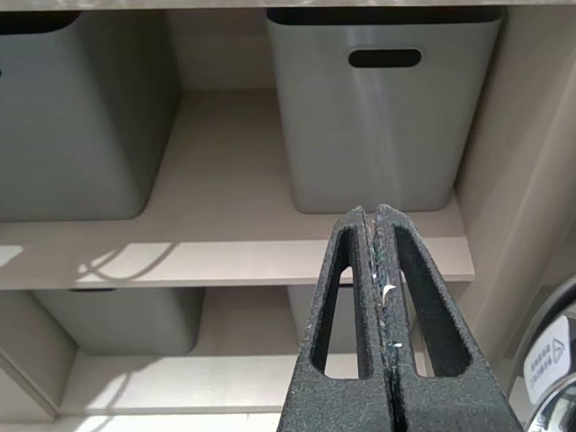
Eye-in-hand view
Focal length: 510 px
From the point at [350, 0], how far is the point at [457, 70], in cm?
Best guess: 24.2 centimetres.

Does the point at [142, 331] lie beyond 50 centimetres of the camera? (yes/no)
yes

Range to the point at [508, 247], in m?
It's 0.536 metres away.

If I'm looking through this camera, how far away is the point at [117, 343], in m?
About 0.999 metres.

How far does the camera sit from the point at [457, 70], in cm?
Somewhere near 54.6 centimetres.

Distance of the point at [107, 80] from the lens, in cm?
Close to 62.6 centimetres.

